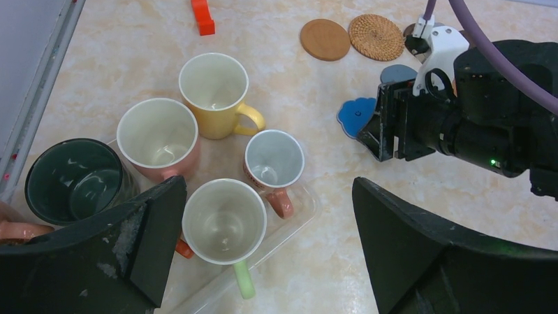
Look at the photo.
### Would a small move of the gripper to the camera's left take it farther from the yellow cup at x=213, y=75?
no

### If the dark cup at x=79, y=181 were exchanged with the pink handle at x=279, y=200, would the dark cup at x=79, y=181 have to travel rightward in the camera's view?
yes

### Sliding the pink handle away from the dark cup at x=79, y=181? Push it left or right, as the camera sees it?
right

### Quick one, camera's view: which side of the yellow cup at x=213, y=75 is farther from the gripper, left or right?
left

